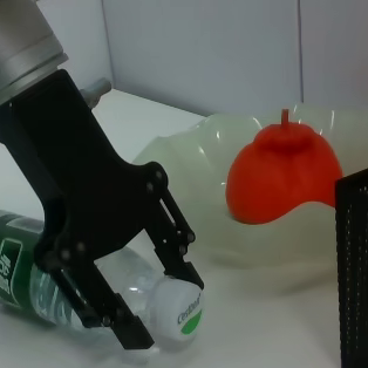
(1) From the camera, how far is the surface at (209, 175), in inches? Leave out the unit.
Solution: 23.7
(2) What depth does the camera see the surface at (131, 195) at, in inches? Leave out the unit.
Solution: 14.0
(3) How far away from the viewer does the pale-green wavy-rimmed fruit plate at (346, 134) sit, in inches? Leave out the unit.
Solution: 23.3
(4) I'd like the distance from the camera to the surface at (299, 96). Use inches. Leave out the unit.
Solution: 26.8
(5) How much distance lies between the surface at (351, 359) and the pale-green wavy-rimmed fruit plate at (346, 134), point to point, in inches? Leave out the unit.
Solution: 10.1
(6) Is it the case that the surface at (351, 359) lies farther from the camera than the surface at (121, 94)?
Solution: no
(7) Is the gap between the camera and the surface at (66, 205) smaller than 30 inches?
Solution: yes
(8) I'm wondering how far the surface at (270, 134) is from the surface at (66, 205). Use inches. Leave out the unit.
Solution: 9.2
